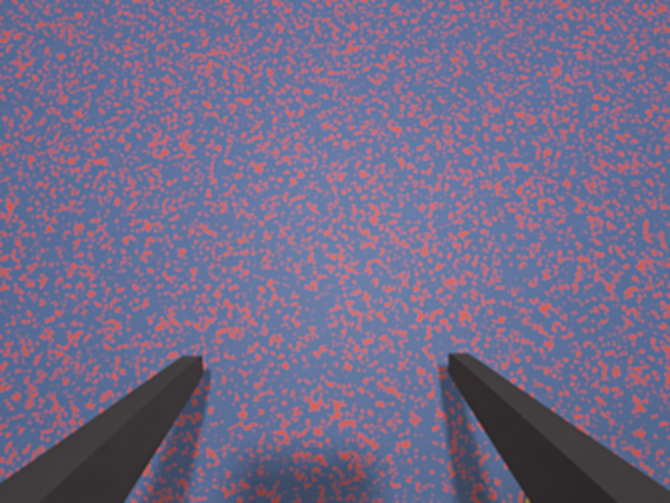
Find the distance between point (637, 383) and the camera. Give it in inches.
Roughly 6.9 inches
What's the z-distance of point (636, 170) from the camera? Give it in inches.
Roughly 7.8 inches
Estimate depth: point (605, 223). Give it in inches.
Roughly 7.6 inches
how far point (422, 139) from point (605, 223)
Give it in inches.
Roughly 3.7 inches
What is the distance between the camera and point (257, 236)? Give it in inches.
Roughly 7.5 inches
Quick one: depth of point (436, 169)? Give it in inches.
Roughly 7.9 inches
